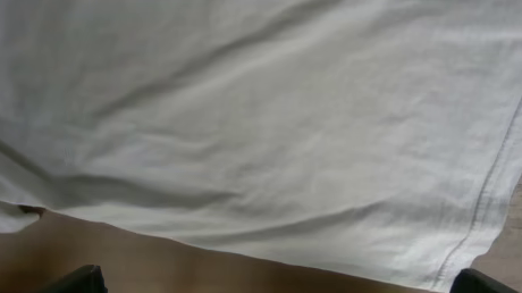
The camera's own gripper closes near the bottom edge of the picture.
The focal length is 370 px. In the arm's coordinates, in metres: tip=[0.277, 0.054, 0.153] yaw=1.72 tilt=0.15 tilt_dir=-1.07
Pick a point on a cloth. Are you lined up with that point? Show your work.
Cloth: at (277, 105)
Going straight down, the gripper lands at: (316, 88)
Error right in the image ≈ -0.026 m
Error up in the image ≈ -0.013 m
Image right, in the arm's axes = (cos(yaw), sin(yaw)) = (cos(1.72), sin(1.72)) = (-0.149, 0.989)
Image up, in the arm's axes = (-sin(yaw), cos(yaw)) = (-0.989, -0.149)
Move = error right × image right + error up × image up = -0.026 × (-0.149, 0.989) + (-0.013) × (-0.989, -0.149) = (0.017, -0.024) m
Goal = tip + move = (0.277, 0.054) + (0.017, -0.024) = (0.294, 0.030) m
Distance to move = √(0.017² + (-0.024)²) = 0.029 m
Lined up (within 0.02 m)? 0.029 ≥ 0.02, so no
